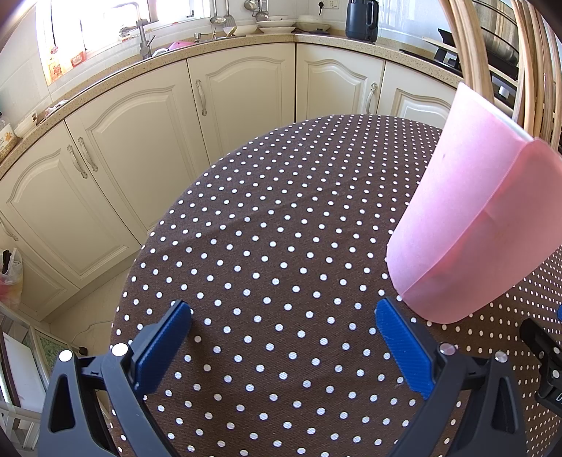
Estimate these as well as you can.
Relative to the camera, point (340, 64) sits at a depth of 0.603 m.
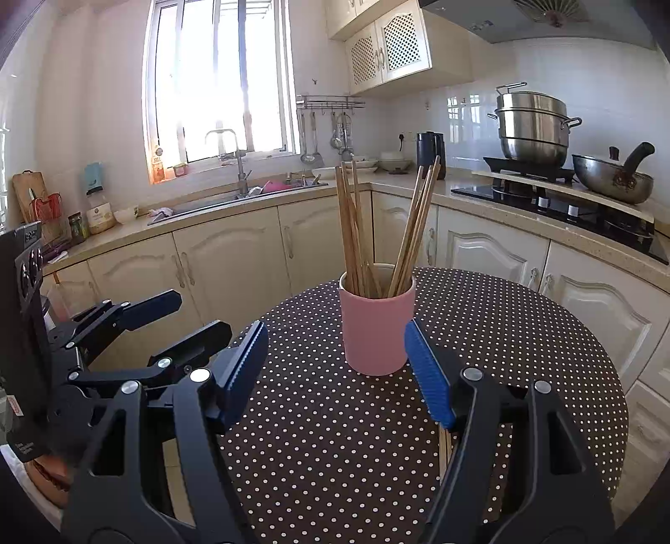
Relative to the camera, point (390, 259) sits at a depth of 1.185 m.
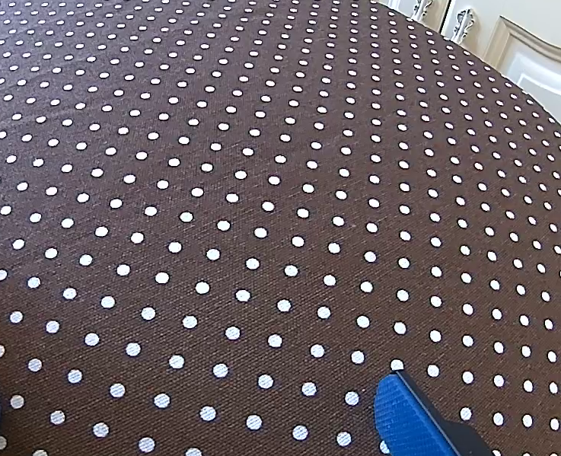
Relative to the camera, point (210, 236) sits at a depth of 0.151 m.
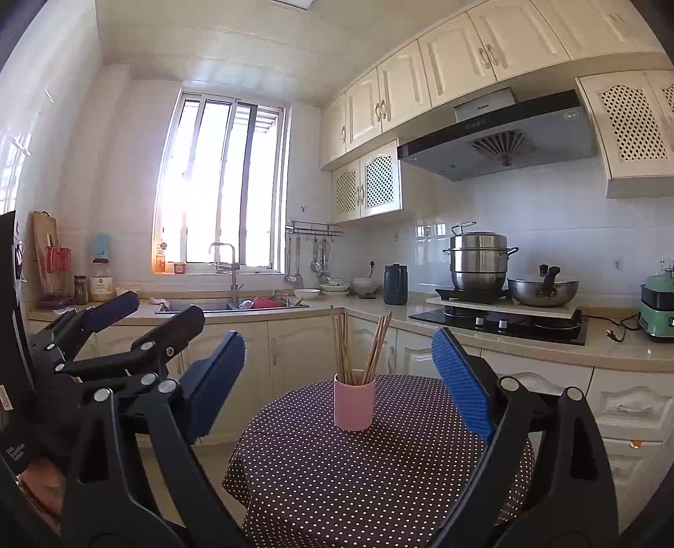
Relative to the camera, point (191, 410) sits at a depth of 0.066 m.
